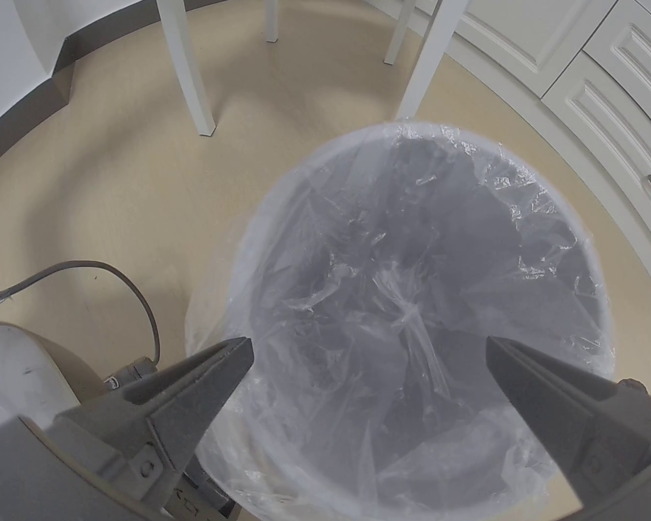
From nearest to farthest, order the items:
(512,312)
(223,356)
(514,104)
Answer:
(223,356) < (512,312) < (514,104)

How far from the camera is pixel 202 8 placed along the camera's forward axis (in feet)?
1.933

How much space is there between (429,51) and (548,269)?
0.255 meters

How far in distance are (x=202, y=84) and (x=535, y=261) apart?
48.5 cm

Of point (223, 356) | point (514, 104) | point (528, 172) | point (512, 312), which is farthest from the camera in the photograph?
point (514, 104)

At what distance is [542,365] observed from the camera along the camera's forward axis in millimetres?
59

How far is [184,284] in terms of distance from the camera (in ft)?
1.121

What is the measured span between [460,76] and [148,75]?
864 millimetres

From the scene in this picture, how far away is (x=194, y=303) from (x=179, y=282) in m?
0.040

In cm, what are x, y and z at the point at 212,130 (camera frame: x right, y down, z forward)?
(-21.0, -22.2, 40.6)

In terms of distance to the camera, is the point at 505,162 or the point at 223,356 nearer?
the point at 223,356

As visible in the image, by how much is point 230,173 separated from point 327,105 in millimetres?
242

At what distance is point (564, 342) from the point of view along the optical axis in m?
0.129

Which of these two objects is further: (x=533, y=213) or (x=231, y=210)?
(x=231, y=210)

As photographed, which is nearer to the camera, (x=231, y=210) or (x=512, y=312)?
(x=512, y=312)

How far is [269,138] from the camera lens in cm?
42.2

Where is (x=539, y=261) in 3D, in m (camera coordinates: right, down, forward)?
(0.159, 0.007, 0.152)

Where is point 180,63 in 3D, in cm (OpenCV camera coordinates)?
(-21.9, -26.4, 27.3)

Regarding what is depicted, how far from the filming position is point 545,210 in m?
0.138

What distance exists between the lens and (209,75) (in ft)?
1.543

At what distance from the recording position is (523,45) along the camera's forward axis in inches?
14.84

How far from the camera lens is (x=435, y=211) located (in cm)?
18.6

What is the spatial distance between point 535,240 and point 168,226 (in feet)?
1.484
